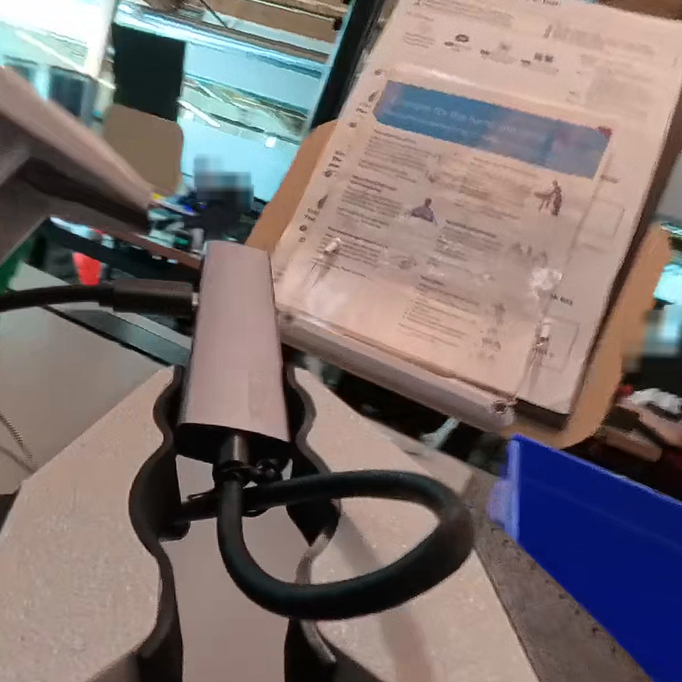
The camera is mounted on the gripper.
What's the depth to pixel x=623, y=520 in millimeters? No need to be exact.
408 millimeters

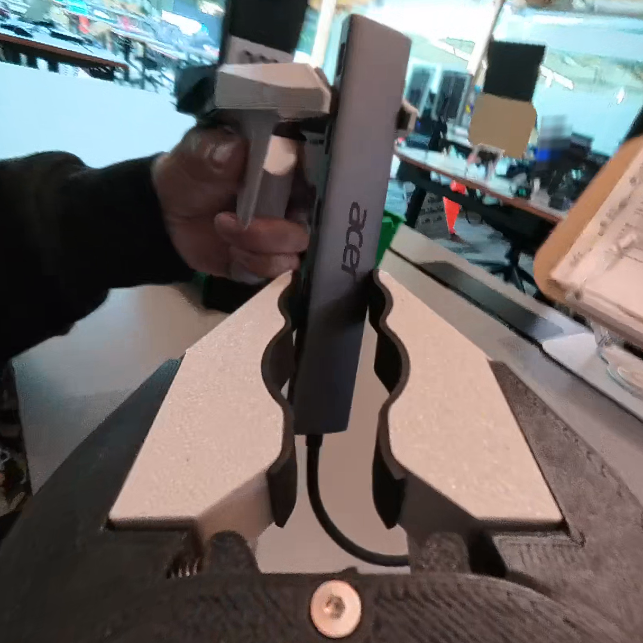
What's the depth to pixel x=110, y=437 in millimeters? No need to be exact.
77 millimeters

